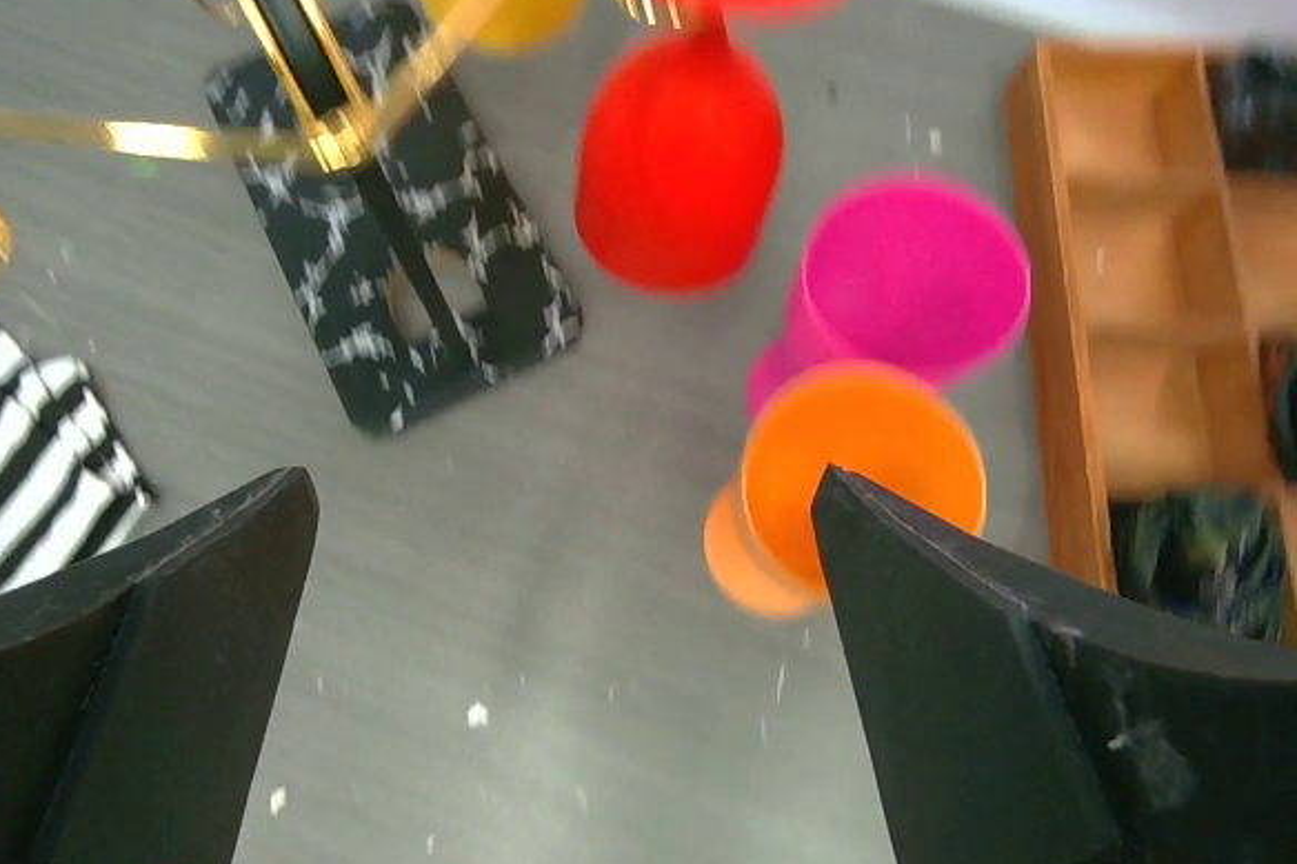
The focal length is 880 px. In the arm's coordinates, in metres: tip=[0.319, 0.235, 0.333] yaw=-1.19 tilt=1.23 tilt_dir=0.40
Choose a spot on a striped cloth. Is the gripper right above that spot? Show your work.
Striped cloth: pixel (5, 474)
Spot straight below the gripper: (598, 635)
Gap right in the picture ~ -0.322 m
Gap up in the picture ~ 0.084 m
Picture right, in the arm's axes = (cos(yaw), sin(yaw)) = (cos(-1.19), sin(-1.19)) = (0.372, -0.928)
Picture up, in the arm's axes = (-sin(yaw), cos(yaw)) = (0.928, 0.372)
Move = gap right * picture right + gap up * picture up = -0.322 * (0.372, -0.928) + 0.084 * (0.928, 0.372) = (-0.042, 0.330) m
Goal = tip + move = (0.319, 0.235) + (-0.042, 0.330) = (0.277, 0.565) m
Distance to move = sqrt((-0.042)**2 + 0.330**2) = 0.333 m
Lined up (within 0.02 m)? 0.333 >= 0.02, so no
